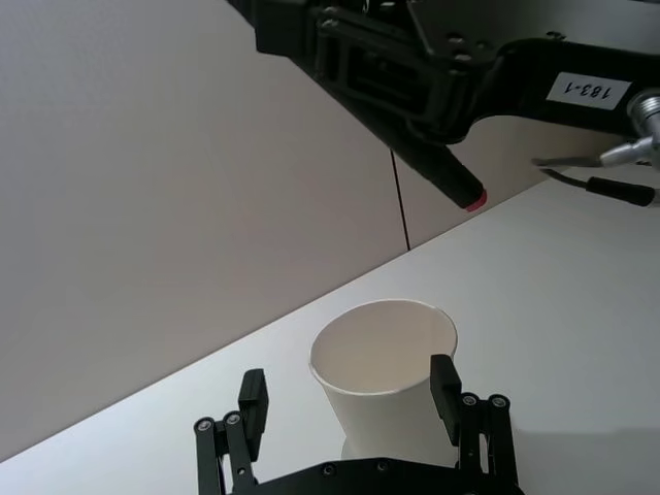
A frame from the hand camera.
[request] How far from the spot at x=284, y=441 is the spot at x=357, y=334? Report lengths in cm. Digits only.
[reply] 13
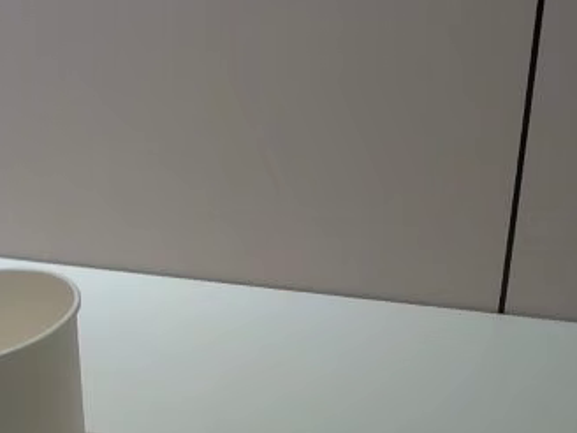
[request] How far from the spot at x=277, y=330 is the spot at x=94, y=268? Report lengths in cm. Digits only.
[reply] 19
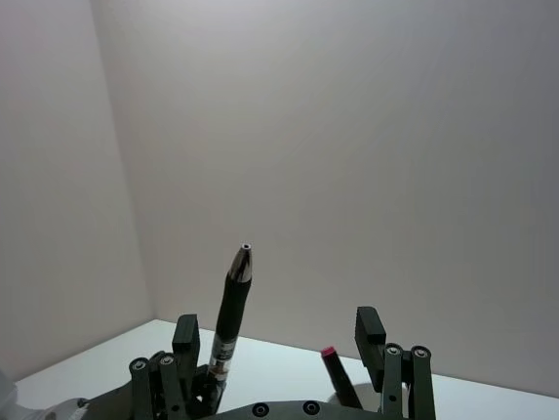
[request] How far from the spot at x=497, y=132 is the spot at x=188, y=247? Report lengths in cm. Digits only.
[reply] 60
